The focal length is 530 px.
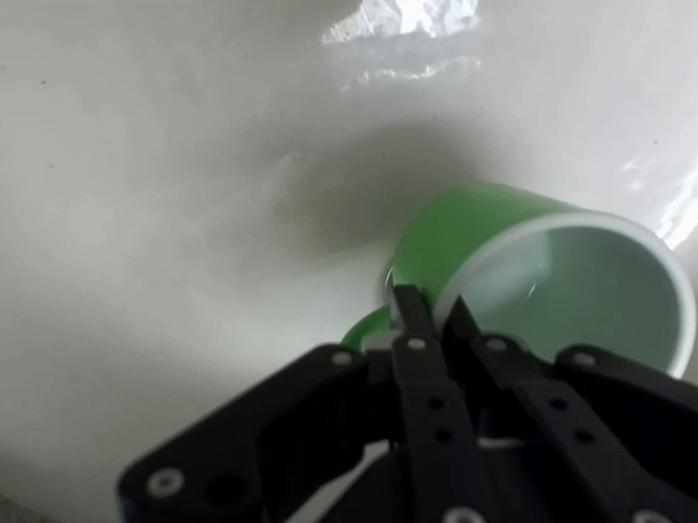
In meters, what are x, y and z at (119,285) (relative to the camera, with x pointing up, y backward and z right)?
(-0.011, -0.240, -0.105)

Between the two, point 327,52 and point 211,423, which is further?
point 327,52

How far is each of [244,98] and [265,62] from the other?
1.7 cm

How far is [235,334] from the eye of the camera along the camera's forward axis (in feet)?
0.86

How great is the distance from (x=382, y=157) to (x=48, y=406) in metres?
0.17

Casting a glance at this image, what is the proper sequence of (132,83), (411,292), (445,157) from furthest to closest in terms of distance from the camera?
(445,157)
(132,83)
(411,292)

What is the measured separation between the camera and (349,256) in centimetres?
26.4

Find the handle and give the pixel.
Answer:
[366, 323]

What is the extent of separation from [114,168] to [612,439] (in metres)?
0.21

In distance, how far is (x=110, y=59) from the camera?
0.21 meters

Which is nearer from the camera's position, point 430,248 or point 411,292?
point 411,292

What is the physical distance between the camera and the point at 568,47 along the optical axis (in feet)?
0.79

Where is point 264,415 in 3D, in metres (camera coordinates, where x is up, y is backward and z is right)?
(-0.029, -0.100, -0.016)

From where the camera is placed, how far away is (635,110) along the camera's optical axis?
0.26 m

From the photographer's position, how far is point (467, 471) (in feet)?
0.26

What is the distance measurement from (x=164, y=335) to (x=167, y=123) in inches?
3.89

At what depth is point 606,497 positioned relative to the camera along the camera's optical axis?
0.244 feet

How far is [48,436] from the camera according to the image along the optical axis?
0.623ft
